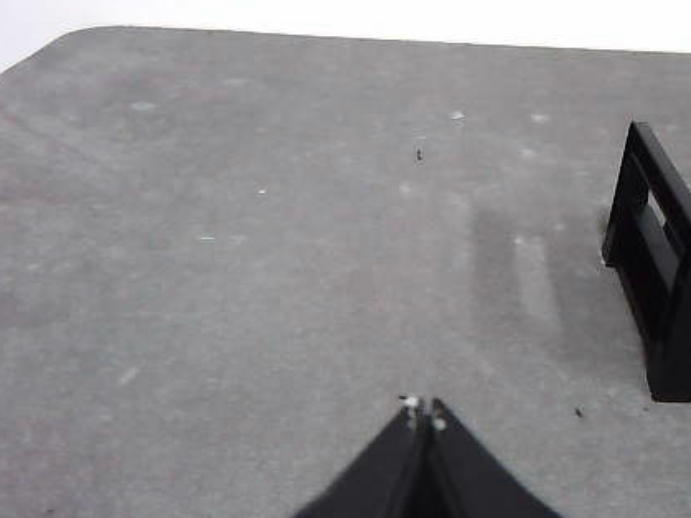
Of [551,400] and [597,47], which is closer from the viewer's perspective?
[551,400]

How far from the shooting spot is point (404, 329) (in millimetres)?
345

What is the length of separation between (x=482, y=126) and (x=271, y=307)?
0.27 metres

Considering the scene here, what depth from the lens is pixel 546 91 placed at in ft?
2.05

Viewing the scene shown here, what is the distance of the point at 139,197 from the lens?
455 mm

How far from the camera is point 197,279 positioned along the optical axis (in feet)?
1.25

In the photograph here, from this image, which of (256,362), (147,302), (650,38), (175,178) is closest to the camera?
(256,362)

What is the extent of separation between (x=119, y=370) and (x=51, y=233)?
5.08 inches

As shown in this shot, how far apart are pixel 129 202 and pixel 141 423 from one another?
0.615ft

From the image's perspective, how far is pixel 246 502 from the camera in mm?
262

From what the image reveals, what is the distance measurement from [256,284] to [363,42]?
433 mm

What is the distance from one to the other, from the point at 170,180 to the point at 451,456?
1.300 feet

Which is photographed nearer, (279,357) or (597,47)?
(279,357)

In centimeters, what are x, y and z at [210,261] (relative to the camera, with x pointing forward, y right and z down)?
(39.5, -6.9, 0.1)

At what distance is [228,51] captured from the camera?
70.4 cm

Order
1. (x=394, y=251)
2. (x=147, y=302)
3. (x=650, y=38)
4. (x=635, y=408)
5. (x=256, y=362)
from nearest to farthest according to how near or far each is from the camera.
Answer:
1. (x=635, y=408)
2. (x=256, y=362)
3. (x=147, y=302)
4. (x=394, y=251)
5. (x=650, y=38)

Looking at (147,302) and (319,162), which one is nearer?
(147,302)

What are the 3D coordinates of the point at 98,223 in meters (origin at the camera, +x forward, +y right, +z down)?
(0.427, -0.134, -0.019)

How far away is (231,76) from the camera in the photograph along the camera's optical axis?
2.111ft

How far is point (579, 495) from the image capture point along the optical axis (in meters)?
0.26

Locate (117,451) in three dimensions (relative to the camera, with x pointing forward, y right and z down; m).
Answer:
(0.284, -0.082, 0.070)

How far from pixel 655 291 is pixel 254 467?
184mm

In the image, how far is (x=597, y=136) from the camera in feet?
1.79
